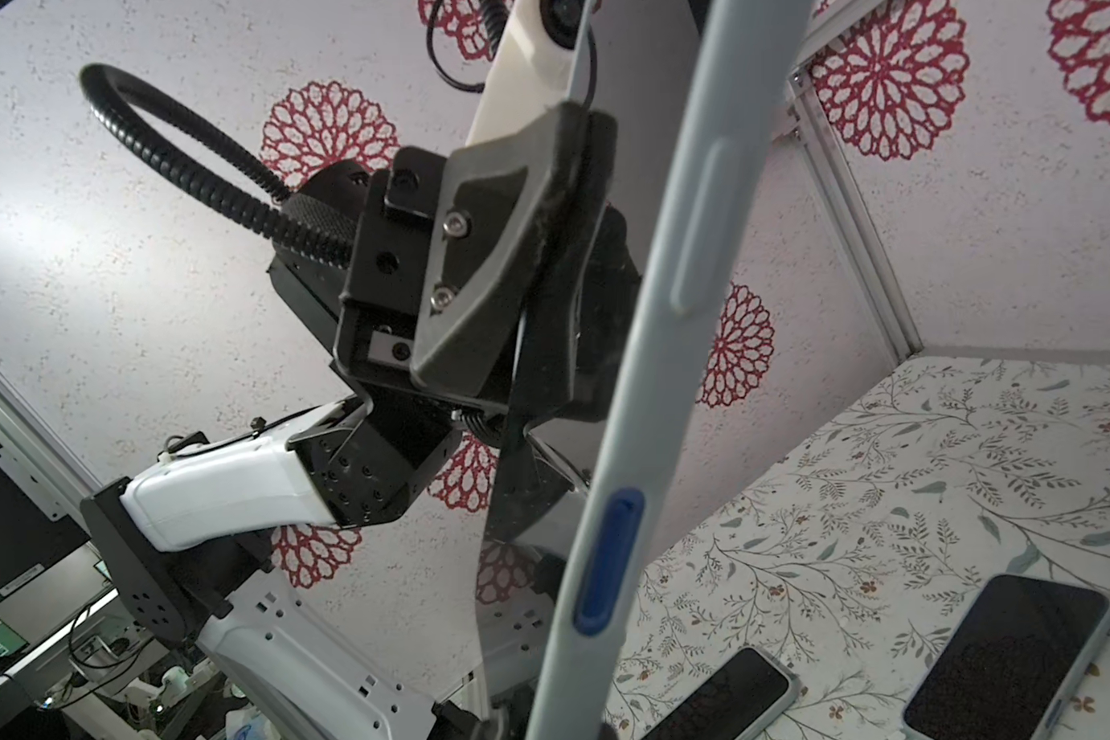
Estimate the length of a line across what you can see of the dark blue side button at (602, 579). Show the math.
True size ≈ 2.0 cm
Edges: (585, 634), (632, 487)
Size in the image = √((632 - 585)² + (634 - 487)²) = 154 px
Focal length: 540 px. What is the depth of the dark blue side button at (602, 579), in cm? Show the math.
Depth = focal length · true size / size in the image = 540 · 2.0 / 154 = 7.0 cm
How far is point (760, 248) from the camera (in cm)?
77.8
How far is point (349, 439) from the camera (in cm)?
27.5
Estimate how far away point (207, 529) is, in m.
0.368
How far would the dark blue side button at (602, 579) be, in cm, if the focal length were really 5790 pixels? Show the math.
Depth = focal length · true size / size in the image = 5790 · 2.0 / 154 = 75.2 cm
